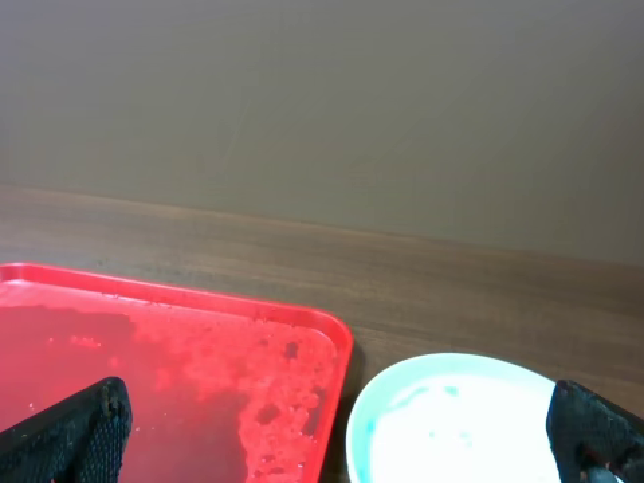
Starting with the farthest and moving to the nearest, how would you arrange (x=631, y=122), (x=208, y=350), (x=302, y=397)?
(x=631, y=122)
(x=208, y=350)
(x=302, y=397)

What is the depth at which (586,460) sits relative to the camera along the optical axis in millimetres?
79

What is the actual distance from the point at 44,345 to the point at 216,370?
15.6 cm

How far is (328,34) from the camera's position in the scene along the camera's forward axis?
1.744 feet

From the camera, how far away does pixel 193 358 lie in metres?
0.37

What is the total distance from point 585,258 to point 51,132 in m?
0.81

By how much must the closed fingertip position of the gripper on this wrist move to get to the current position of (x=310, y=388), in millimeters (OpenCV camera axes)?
(-12, 82, 250)

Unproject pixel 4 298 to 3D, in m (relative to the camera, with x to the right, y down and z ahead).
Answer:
(-0.316, 0.057, 0.444)

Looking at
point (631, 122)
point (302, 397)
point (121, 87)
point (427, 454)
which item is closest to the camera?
point (427, 454)

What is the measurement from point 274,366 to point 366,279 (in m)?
0.18

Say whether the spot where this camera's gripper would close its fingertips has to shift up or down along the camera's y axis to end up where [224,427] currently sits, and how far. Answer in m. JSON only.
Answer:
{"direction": "down", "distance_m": 0.097}

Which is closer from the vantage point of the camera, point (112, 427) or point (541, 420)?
point (112, 427)

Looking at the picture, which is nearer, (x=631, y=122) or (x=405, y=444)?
(x=405, y=444)

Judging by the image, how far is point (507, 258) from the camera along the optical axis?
56.9 centimetres

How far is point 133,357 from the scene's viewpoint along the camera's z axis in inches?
14.62

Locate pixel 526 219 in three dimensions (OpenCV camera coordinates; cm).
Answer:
(27.4, -3.0, 56.9)

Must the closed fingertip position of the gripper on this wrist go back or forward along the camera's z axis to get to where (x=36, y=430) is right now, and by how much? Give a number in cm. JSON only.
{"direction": "back", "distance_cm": 2.5}

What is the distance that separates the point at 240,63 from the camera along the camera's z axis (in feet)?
1.88

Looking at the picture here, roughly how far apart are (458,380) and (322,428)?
0.372ft

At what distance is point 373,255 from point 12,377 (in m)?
0.38

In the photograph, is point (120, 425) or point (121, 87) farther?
point (121, 87)

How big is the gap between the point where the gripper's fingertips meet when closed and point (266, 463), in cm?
22.3

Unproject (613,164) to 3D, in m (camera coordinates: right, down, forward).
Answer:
(0.359, -0.095, 0.516)

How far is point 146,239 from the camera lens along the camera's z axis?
58.0 centimetres

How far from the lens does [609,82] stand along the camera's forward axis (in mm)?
481

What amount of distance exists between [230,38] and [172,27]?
81 mm

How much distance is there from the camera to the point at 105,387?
0.09 metres
